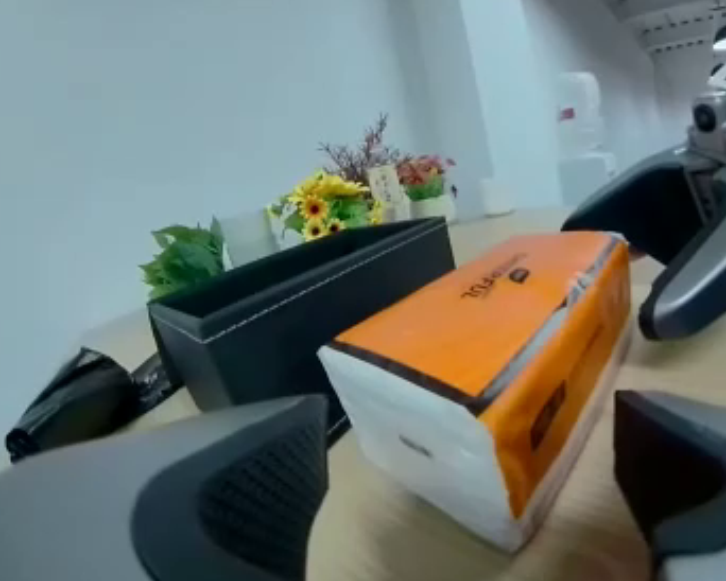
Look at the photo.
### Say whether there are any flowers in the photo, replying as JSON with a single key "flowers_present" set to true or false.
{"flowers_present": true}

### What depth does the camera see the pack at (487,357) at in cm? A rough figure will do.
8 centimeters

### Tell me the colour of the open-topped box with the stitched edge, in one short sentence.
The open-topped box is black.

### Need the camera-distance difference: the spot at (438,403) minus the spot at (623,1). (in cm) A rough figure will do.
-234 centimeters

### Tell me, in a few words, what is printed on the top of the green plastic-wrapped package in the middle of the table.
The package is orange and white, not green.

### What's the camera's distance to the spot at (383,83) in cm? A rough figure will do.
114 centimeters

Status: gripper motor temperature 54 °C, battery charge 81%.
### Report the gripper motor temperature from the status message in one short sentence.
The gripper motor temperature is 54 °C.

